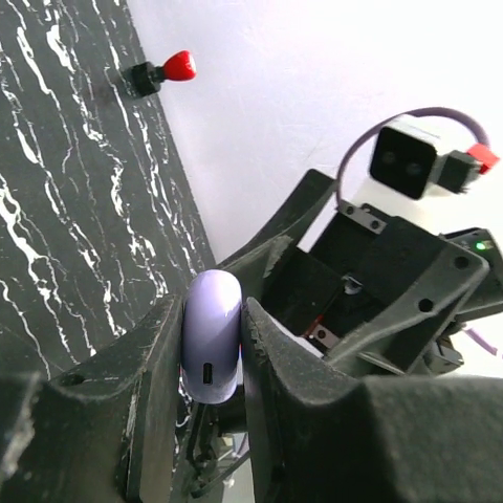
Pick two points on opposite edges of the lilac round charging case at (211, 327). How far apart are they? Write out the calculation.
True size ≈ 4.6 cm
Opposite edges: (208, 404), (214, 270)
Apparent size = sqrt((214 - 208)^2 + (404 - 270)^2) = 134 px
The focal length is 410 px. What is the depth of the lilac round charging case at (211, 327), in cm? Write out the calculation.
Depth = focal length * true size / apparent size = 410 * 4.6 / 134 = 14.1 cm
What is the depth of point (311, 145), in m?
0.64
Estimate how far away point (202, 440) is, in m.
0.49
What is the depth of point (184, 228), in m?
0.60
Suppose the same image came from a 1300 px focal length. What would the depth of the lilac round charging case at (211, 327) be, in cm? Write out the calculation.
Depth = focal length * true size / apparent size = 1300 * 4.6 / 134 = 44.6 cm
